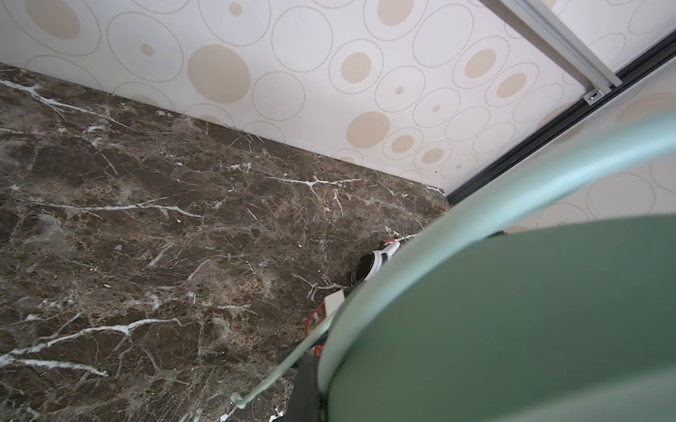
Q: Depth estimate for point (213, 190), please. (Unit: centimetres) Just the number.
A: 47.8
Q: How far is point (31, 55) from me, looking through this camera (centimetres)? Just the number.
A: 40.3
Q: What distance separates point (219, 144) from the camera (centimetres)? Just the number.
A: 53.3
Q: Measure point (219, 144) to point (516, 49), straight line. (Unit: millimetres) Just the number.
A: 601
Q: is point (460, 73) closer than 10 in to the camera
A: No
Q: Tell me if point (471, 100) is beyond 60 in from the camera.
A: No
